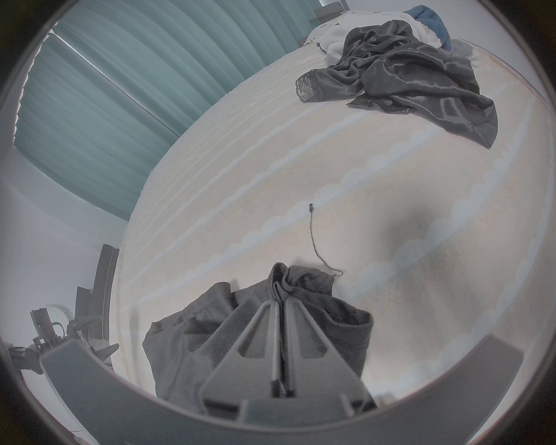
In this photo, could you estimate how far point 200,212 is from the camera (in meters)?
0.230

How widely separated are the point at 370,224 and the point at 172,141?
174.3 centimetres

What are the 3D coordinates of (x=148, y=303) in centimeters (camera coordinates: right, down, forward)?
(-26.4, 16.4, 22.4)

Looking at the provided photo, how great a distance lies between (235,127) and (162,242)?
0.313m

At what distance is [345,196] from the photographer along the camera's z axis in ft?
0.399

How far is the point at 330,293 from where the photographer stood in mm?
95

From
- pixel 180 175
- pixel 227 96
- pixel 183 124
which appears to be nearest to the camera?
pixel 180 175

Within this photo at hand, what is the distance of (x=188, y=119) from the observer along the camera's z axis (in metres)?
1.085

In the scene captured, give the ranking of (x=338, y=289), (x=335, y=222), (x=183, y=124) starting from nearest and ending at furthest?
(x=338, y=289), (x=335, y=222), (x=183, y=124)

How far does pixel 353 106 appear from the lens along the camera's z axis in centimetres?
15.8

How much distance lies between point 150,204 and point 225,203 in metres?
0.535

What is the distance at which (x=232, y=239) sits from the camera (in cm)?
16.7

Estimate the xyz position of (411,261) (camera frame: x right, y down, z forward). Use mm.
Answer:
(90, 26, 79)

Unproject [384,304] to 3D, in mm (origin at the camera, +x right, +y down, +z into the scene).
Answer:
(70, 53, 78)

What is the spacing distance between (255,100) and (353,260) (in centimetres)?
47.9

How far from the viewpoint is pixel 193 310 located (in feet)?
0.450

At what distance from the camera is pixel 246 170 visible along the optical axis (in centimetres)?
21.1

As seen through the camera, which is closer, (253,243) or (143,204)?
(253,243)

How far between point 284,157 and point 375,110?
0.134m

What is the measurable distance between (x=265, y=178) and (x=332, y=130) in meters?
0.103

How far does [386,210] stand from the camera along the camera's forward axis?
10.0 cm

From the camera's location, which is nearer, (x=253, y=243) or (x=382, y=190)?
(x=382, y=190)

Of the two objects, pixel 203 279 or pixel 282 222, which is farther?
pixel 203 279
